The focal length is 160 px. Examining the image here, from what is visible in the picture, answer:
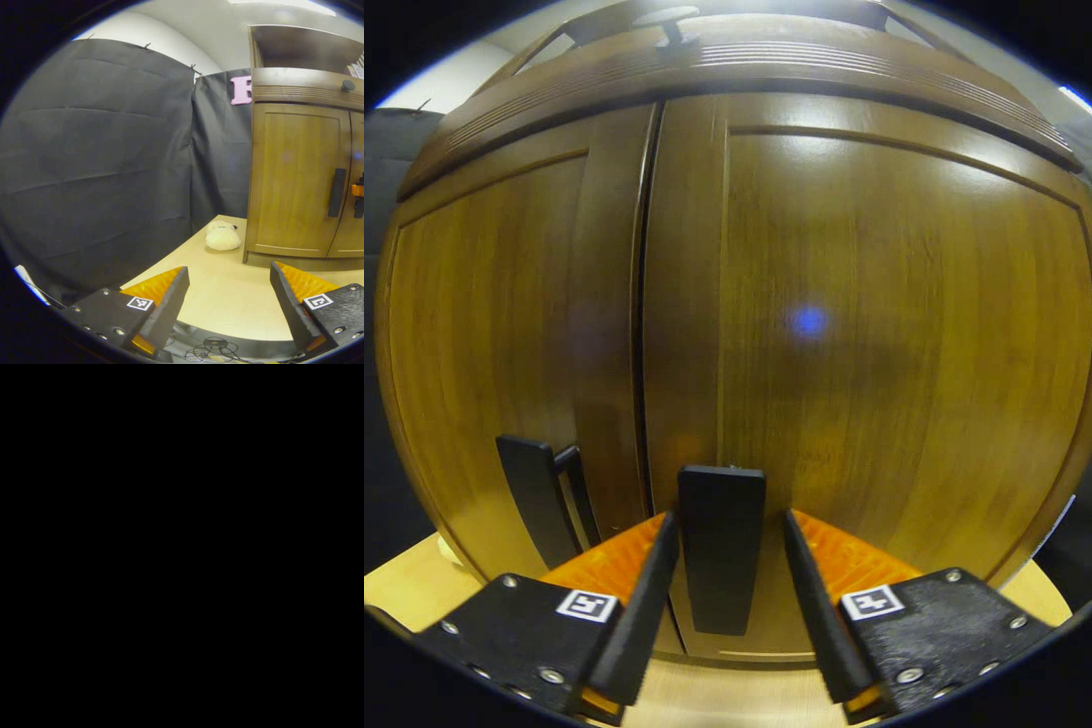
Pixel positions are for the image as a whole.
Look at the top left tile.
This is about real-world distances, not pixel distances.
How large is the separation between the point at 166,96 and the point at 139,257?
1.49 m

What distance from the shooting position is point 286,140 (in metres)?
0.40

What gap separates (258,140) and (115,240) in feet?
3.48

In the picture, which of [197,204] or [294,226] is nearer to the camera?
[294,226]

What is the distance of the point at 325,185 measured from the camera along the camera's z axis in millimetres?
342

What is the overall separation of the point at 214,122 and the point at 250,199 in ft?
3.53

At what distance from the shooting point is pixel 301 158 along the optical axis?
381mm

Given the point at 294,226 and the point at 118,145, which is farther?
the point at 118,145

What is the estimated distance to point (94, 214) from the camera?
885 mm

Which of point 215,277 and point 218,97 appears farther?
point 218,97

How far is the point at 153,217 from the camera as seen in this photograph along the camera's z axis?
4.002ft

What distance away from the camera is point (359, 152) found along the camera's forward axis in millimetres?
250

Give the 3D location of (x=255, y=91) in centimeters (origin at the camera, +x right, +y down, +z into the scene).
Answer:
(22.3, -34.9, 42.0)

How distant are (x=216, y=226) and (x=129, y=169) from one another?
701 mm

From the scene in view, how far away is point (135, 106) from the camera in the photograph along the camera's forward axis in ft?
3.36

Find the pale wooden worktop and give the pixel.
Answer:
(229,308)

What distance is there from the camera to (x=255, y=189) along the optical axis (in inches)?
19.31

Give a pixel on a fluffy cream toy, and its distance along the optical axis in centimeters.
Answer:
[223,238], 68.5 centimeters

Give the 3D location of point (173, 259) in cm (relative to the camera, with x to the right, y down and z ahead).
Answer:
(-5.9, 38.8, 65.0)
